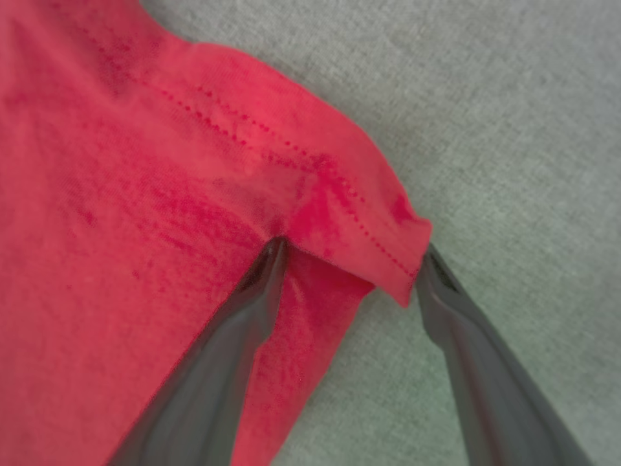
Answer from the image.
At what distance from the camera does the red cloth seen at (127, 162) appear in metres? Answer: 0.092 m
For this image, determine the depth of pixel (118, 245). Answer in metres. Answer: 0.096 m
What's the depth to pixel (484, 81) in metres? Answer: 0.073 m
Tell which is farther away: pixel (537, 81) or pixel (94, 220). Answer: Pixel (94, 220)
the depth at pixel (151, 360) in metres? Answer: 0.099 m
